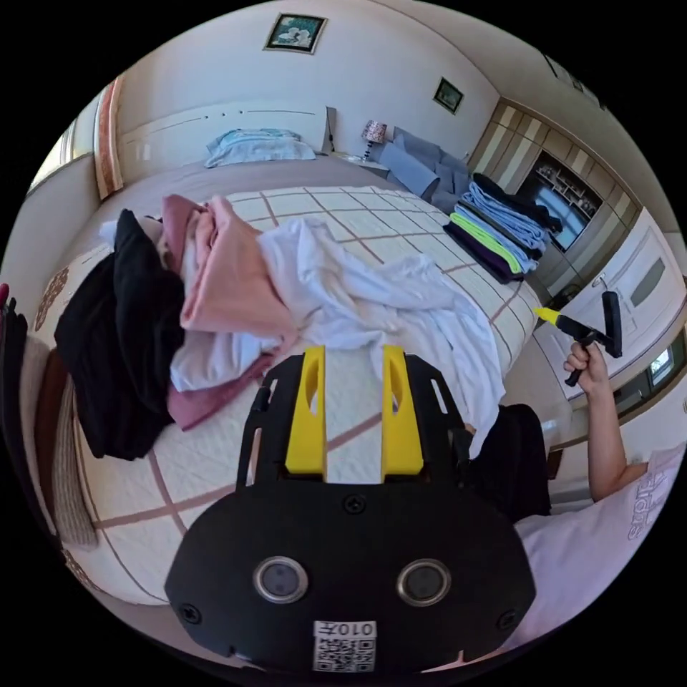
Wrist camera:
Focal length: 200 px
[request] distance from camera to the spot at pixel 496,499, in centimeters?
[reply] 25.2 centimeters or so.
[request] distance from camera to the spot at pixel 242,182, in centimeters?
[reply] 58.4 centimeters or so.
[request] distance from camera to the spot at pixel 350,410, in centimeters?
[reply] 24.6 centimeters or so.
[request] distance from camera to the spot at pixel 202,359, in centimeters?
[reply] 16.5 centimeters or so.
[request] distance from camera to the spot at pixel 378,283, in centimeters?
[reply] 34.4 centimeters or so.
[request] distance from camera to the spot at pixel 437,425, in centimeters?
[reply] 7.3 centimeters or so.
